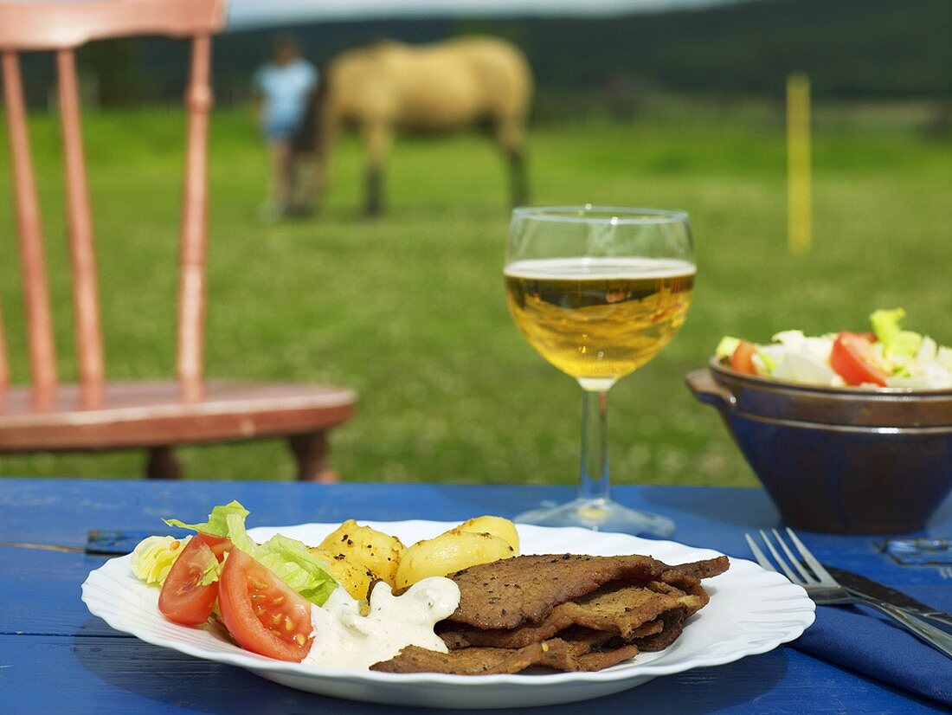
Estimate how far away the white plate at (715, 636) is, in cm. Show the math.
Opposite edges: (86, 609), (813, 609)
Actual span: about 24.7 cm
Span in the image = 813 - 86 = 727 px
Focal length: about 2120 px
Distance from the camera = focal length * actual span / span in the image = 2120 * 24.7 / 727 = 72.0 cm
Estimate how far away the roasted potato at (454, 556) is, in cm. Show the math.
Opposite edges: (394, 586), (513, 550)
Actual span: about 4.6 cm
Span in the image = sqrt((513 - 394)^2 + (586 - 550)^2) = 124 px
Distance from the camera = focal length * actual span / span in the image = 2120 * 4.6 / 124 = 78.6 cm
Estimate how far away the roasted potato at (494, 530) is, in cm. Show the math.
Opposite edges: (458, 526), (519, 554)
Actual span: about 2.6 cm
Span in the image = sqrt((519 - 458)^2 + (554 - 526)^2) = 67 px
Distance from the camera = focal length * actual span / span in the image = 2120 * 2.6 / 67 = 82.3 cm
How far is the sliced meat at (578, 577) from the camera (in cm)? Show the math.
Opposite edges: (447, 619), (728, 557)
Actual span: about 10.0 cm
Span in the image = sqrt((728 - 447)^2 + (619 - 557)^2) = 288 px
Distance from the camera = focal length * actual span / span in the image = 2120 * 10.0 / 288 = 73.6 cm
